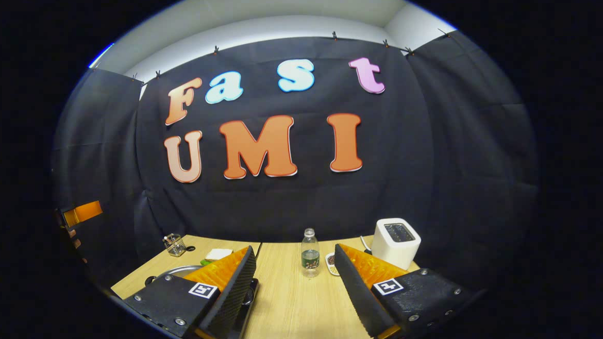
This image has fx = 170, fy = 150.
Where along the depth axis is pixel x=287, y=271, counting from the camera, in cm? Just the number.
51.8
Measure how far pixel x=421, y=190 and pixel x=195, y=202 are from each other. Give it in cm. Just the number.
133.2
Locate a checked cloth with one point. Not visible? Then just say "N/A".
N/A
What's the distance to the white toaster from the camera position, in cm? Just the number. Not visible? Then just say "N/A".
41.8
